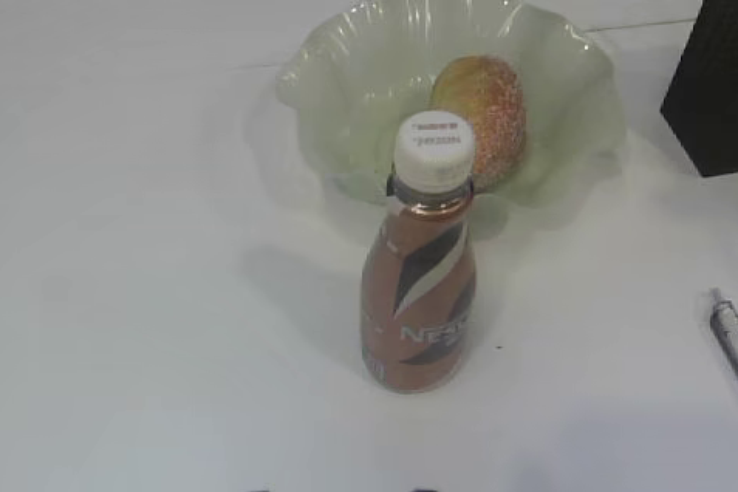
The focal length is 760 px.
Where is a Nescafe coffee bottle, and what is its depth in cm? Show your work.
Pixel: (420, 274)
Opposite edges: (372, 252), (471, 252)
Apparent size = 471 - 372 = 99 px
Real size ≈ 4.6 cm
Depth = focal length * real size / apparent size = 760 * 4.6 / 99 = 35.3 cm
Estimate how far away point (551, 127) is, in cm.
51.7
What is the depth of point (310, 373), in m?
0.439
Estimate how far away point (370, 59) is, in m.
0.548
